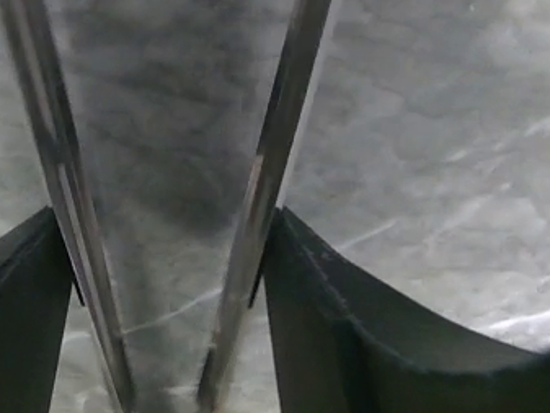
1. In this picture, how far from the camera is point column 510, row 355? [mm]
74
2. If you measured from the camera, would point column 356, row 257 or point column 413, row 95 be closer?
point column 413, row 95
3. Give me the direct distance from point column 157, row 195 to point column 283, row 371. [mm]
50
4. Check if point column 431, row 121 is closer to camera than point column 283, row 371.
No
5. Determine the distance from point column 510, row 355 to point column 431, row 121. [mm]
81
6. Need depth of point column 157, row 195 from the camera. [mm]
148
